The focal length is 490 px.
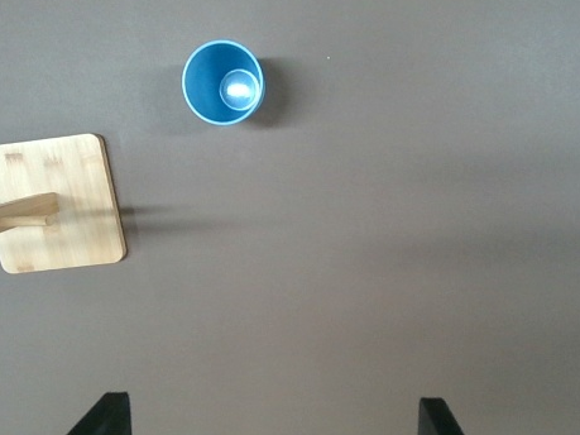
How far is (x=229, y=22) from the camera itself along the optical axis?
567 millimetres

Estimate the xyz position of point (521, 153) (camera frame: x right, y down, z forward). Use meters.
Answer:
(0.275, -0.076, 0.575)

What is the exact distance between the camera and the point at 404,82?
22.36 inches

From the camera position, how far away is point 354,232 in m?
0.60

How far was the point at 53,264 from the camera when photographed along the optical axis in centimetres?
62.3

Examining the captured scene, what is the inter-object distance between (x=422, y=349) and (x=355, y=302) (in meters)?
0.11

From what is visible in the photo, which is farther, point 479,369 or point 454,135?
point 479,369

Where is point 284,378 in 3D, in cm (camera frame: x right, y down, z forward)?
(-0.6, 21.6, 64.7)

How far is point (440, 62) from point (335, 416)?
1.545ft

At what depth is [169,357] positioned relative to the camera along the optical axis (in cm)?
65.0

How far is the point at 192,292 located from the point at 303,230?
0.17m

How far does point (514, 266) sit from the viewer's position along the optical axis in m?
0.60

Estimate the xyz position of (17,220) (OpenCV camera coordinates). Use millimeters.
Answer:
(-265, 3, 482)

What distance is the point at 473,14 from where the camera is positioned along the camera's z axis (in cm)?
55.0

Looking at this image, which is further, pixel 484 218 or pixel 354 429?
pixel 354 429

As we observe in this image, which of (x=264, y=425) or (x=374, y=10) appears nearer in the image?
(x=374, y=10)

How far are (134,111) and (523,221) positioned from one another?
488 millimetres

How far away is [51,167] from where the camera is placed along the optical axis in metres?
0.60

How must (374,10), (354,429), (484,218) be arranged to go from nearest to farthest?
(374,10), (484,218), (354,429)

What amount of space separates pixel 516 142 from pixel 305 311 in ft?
1.08

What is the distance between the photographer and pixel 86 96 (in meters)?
0.59

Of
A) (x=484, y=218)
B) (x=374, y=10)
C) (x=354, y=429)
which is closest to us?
(x=374, y=10)

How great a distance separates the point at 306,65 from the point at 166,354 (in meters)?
0.41
